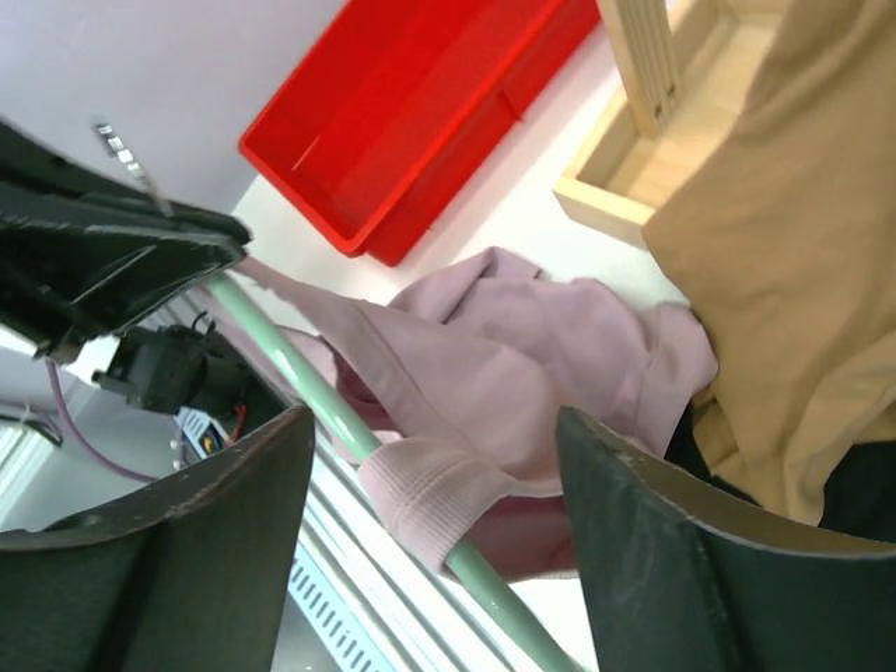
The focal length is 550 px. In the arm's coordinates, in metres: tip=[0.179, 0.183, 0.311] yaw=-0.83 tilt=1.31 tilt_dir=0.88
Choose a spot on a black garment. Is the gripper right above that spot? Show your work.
Black garment: pixel (860, 489)
Where the gripper would land: (632, 515)
Offset right in the image ≈ 0.138 m
Offset up in the image ≈ 0.005 m
Image right, in the arm's axes = (cos(yaw), sin(yaw)) = (cos(-0.83), sin(-0.83)) = (0.675, -0.738)
Image up, in the arm's axes = (-sin(yaw), cos(yaw)) = (0.738, 0.675)
Move = offset right × image right + offset up × image up = 0.138 × (0.675, -0.738) + 0.005 × (0.738, 0.675) = (0.097, -0.098) m
Goal = tip + move = (0.179, 0.183) + (0.097, -0.098) = (0.276, 0.085) m
Length of the move = √(0.097² + (-0.098)²) = 0.138 m
Lined up (within 0.02 m)? 0.138 ≥ 0.02, so no
